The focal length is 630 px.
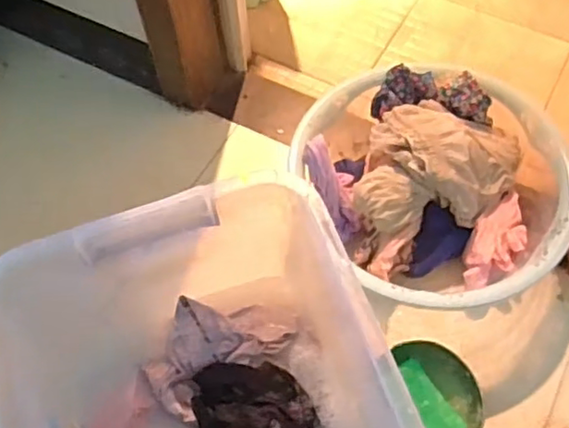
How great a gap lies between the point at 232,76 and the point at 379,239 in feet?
1.294

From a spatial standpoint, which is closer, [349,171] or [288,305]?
[288,305]

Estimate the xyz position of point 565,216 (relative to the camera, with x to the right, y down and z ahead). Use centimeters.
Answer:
(36.1, 0.4, 79.9)

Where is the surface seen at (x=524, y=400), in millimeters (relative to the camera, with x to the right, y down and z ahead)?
(311, 242, 813)

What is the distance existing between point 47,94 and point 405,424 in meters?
0.868

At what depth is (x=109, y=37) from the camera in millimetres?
1019

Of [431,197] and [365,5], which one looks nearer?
[431,197]

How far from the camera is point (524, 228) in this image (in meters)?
0.869

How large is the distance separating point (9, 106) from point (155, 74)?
274 millimetres

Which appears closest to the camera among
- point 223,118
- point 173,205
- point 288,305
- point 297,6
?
point 173,205

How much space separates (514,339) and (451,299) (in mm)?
168

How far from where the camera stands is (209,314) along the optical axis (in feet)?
2.390

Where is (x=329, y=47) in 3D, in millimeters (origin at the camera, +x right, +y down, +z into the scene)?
(82, -304, 1140)

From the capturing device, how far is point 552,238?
0.789 meters

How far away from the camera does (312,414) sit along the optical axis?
70.6 centimetres

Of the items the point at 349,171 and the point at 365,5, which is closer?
the point at 349,171

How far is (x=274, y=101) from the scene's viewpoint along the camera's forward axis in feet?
3.570

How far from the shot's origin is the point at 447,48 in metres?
1.112

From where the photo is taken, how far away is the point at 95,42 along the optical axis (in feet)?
3.427

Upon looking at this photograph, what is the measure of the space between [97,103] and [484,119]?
0.649 m

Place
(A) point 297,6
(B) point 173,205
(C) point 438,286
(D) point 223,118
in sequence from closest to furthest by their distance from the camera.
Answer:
1. (B) point 173,205
2. (C) point 438,286
3. (D) point 223,118
4. (A) point 297,6

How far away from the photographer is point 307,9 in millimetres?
1192

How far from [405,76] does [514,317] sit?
1.215 ft
